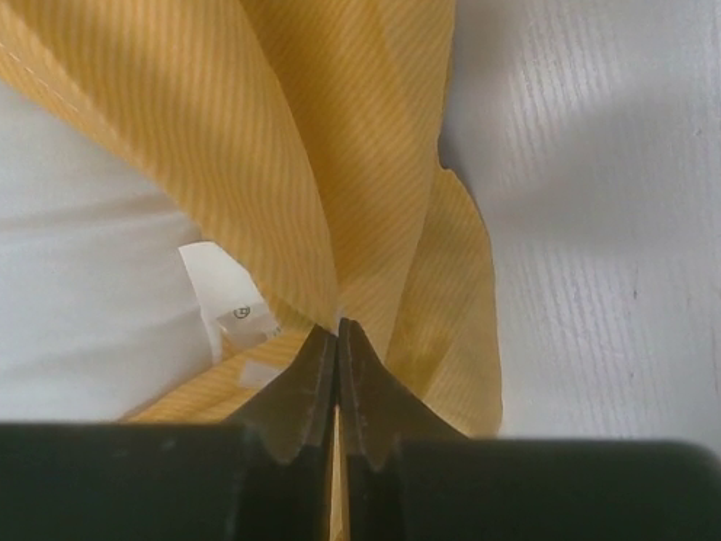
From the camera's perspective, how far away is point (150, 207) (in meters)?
0.23

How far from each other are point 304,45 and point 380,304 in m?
0.09

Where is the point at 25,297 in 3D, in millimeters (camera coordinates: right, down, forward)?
(-144, 11, 238)

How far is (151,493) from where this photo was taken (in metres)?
0.03

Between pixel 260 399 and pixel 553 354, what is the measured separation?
15.1 centimetres

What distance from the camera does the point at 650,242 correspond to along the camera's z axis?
186 mm

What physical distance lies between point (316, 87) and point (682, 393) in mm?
165

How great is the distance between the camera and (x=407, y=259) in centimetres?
19.3

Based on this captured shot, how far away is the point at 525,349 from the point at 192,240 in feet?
0.46

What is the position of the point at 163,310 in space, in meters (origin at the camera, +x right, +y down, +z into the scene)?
(-0.085, 0.017, 0.241)

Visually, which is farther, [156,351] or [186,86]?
[156,351]

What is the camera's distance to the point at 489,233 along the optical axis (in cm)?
20.7

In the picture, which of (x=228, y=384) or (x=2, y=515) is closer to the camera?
(x=2, y=515)

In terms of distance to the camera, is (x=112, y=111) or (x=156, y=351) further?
(x=156, y=351)

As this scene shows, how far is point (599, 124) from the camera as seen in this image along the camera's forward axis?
18.1 centimetres

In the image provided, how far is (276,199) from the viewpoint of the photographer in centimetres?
17.1

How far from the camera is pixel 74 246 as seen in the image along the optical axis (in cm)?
23.1

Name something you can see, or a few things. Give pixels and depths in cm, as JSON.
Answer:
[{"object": "small white care label", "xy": [230, 294], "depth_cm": 23.3}, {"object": "pillowcase", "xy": [311, 101], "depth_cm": 19.2}, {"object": "pillow", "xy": [6, 245], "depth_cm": 23.1}]
